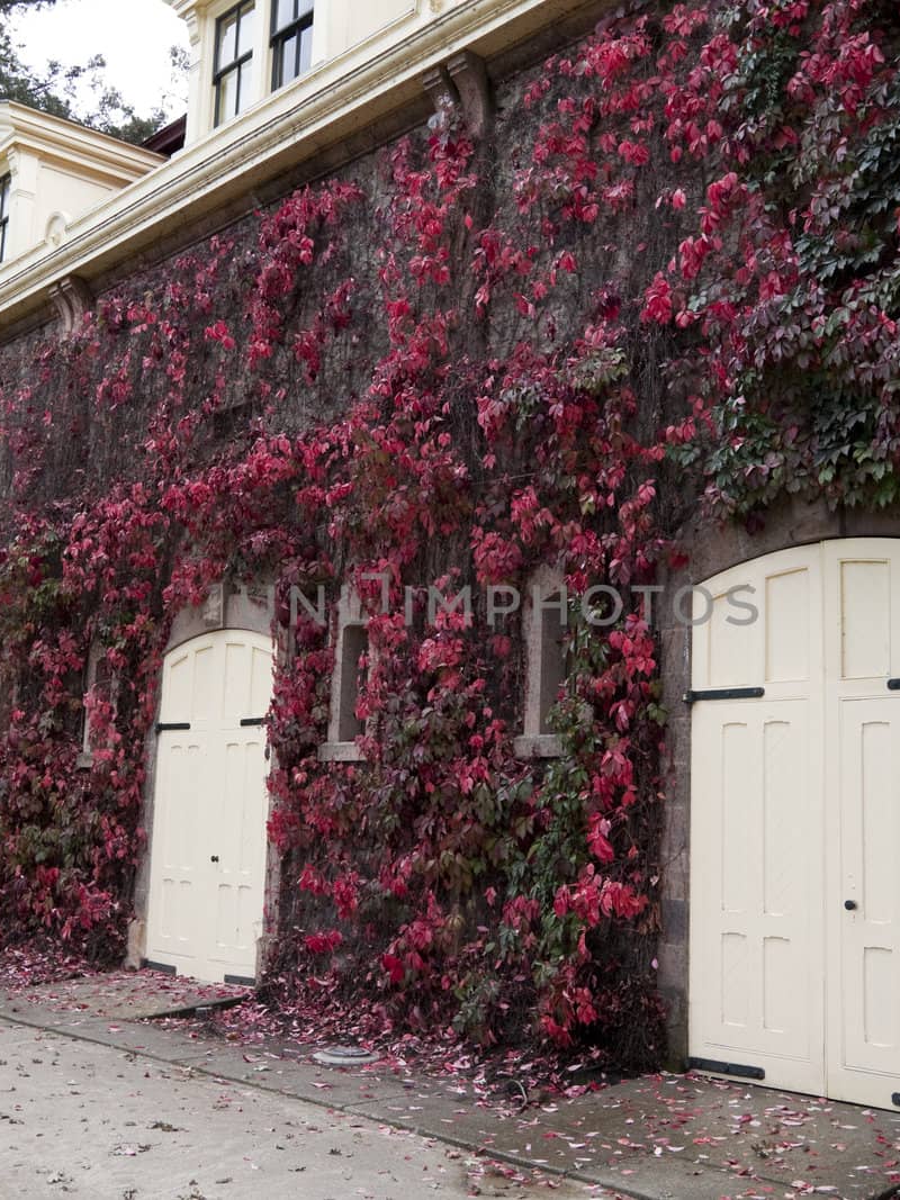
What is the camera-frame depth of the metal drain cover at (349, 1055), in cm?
763.7
